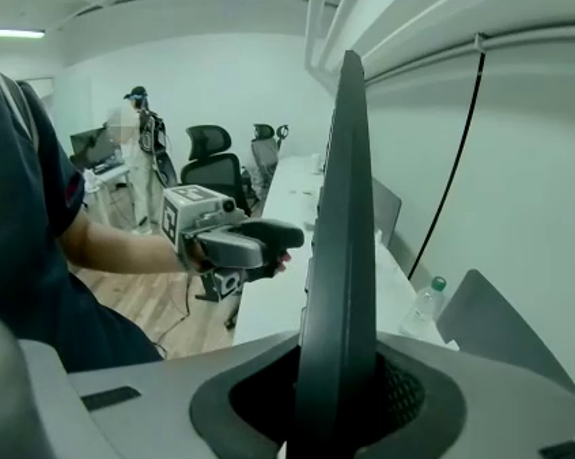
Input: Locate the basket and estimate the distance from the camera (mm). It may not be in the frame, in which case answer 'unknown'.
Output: unknown
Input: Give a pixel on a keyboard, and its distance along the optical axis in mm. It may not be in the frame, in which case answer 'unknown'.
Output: column 341, row 242, 89 mm
